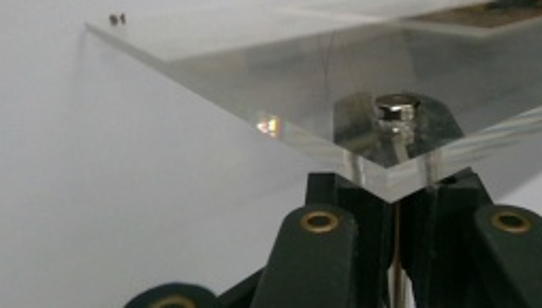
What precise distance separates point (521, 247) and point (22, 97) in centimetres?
22.4

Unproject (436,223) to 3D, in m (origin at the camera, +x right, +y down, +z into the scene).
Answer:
(0.028, 0.012, 0.076)

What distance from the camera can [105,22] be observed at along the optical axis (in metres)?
0.272

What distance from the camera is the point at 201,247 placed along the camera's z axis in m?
0.181

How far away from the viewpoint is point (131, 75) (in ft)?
0.799

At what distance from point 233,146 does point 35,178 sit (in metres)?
0.078

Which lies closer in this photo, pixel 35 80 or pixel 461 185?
pixel 461 185

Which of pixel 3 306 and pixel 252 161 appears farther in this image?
pixel 252 161

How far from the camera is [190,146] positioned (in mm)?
215

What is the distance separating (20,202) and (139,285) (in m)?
0.058

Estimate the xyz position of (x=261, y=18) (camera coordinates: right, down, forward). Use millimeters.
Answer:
(-5, -84, 285)

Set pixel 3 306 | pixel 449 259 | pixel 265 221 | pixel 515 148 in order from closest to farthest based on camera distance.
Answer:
pixel 449 259 < pixel 3 306 < pixel 265 221 < pixel 515 148

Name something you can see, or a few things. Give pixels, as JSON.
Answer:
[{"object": "silver round cap", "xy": [395, 105]}]

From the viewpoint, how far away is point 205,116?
0.750ft

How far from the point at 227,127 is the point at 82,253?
0.082 metres

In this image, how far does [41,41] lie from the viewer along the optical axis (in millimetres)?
256

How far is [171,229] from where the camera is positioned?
0.608 ft

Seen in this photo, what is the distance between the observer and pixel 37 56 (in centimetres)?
24.7
